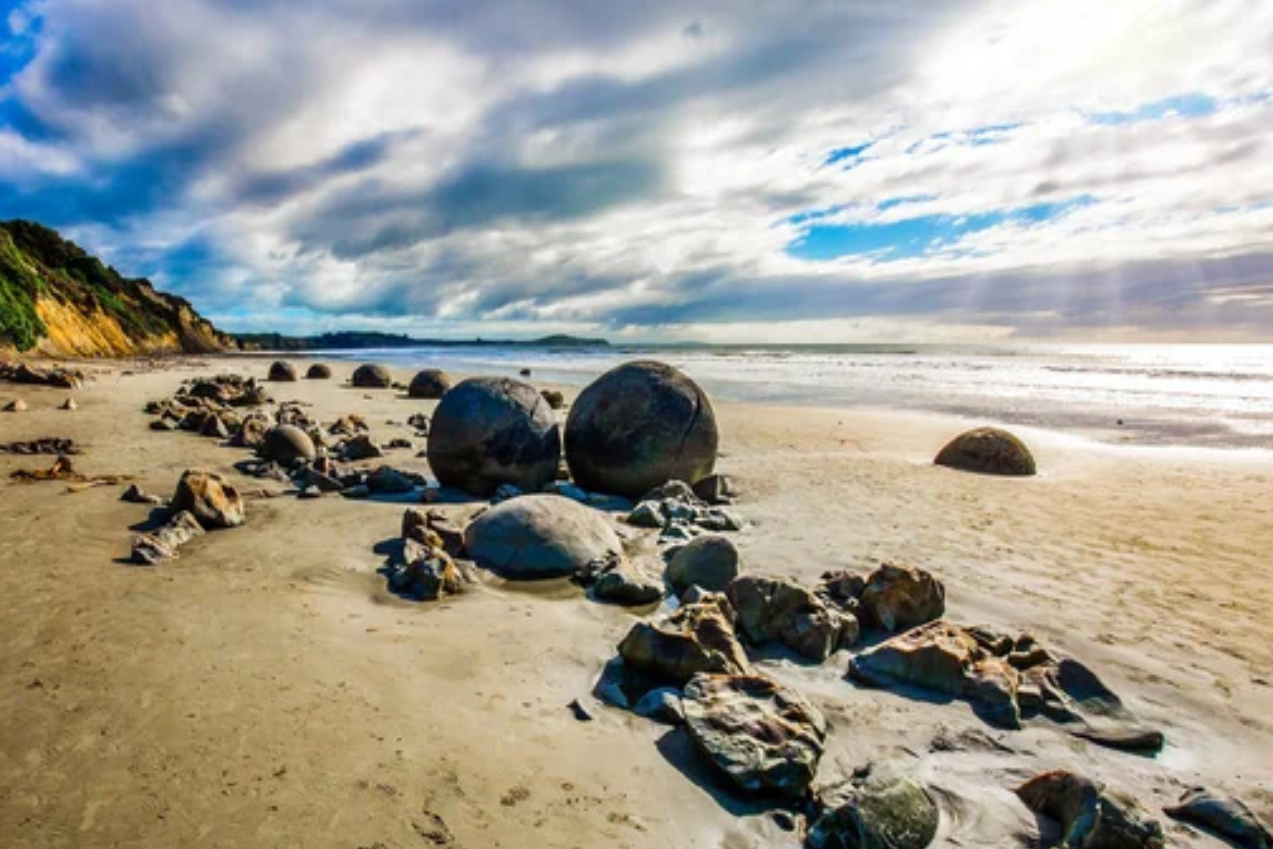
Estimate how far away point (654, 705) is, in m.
3.615
